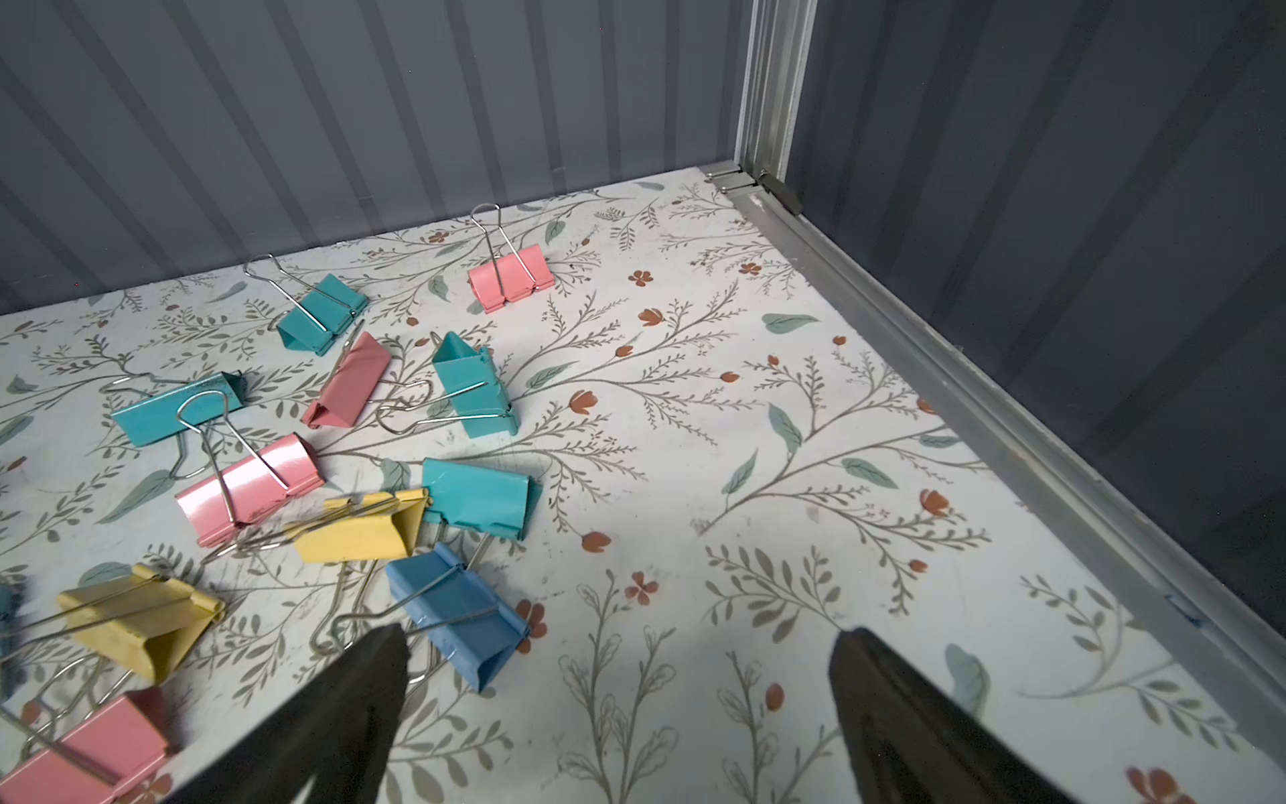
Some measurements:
<question>Would cropping away the left half of this picture keep the teal binder clip near <319, 319> in view?</question>
<answer>no</answer>
<question>Reading the picture upward from its lower edge, which comes last, the teal binder clip near <319, 319> or the blue clip near <479, 640>?</question>
<answer>the teal binder clip</answer>
<question>Compared with the blue clip near <479, 640>, does the teal binder clip near <319, 319> need the focus ring turned more toward infinity?</question>
<answer>yes</answer>
